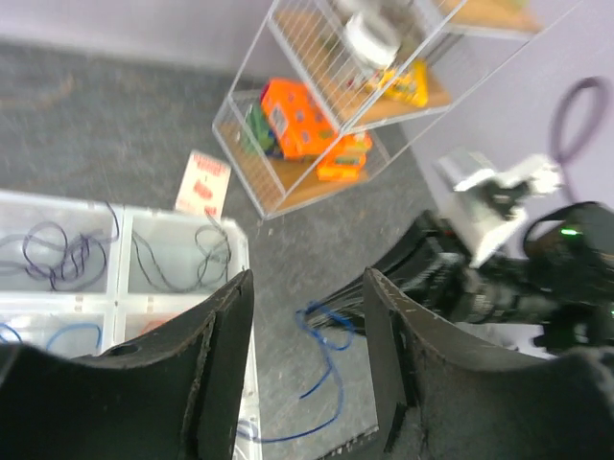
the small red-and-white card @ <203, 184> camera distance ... 23 inches
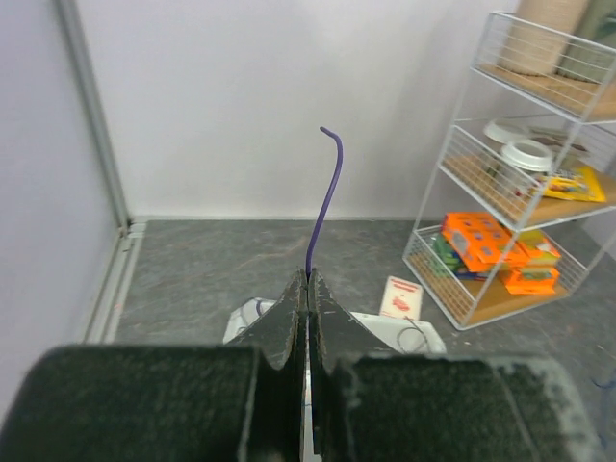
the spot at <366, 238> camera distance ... 34 inches
